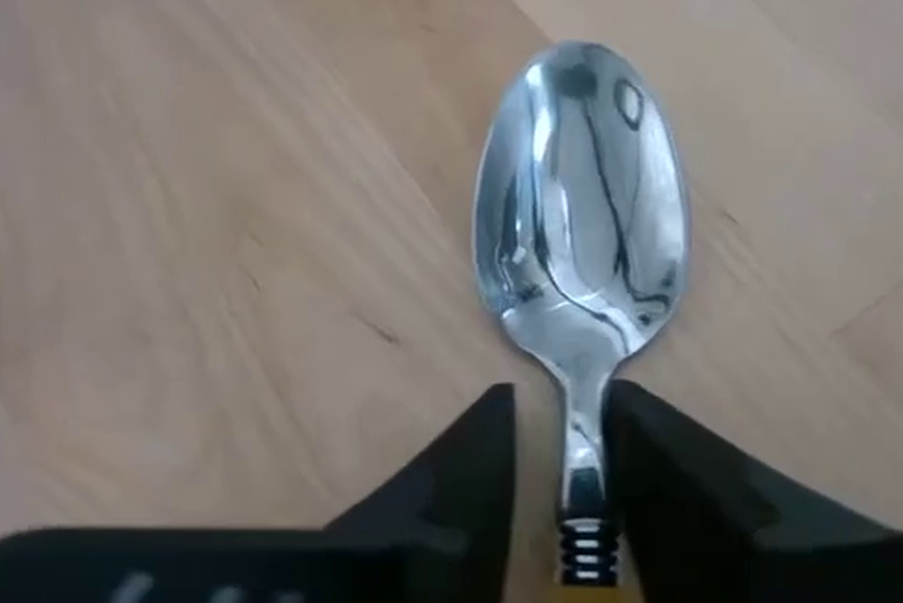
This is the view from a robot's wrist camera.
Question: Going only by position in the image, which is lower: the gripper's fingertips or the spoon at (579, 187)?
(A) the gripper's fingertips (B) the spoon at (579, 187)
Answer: A

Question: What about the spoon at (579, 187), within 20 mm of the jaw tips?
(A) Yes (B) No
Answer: B

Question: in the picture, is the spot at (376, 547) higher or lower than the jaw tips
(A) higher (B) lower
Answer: B

